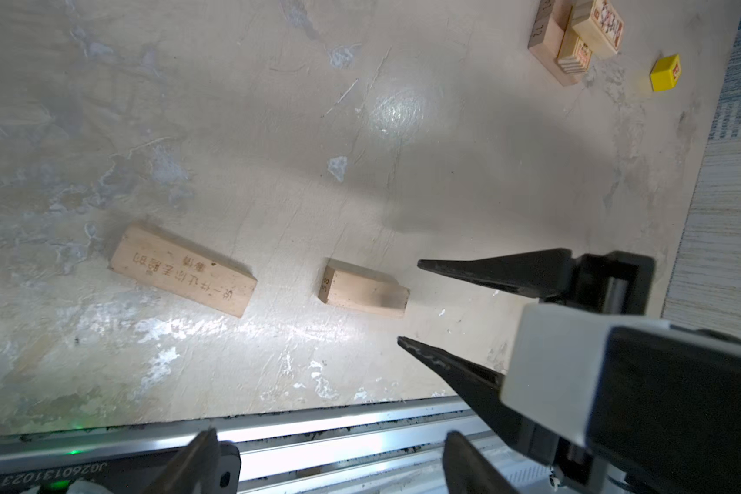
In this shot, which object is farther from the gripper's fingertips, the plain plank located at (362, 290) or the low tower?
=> the low tower
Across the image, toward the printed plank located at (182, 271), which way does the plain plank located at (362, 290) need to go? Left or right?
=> left
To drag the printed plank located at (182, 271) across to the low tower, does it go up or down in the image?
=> up
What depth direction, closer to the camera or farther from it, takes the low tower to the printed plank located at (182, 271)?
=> closer
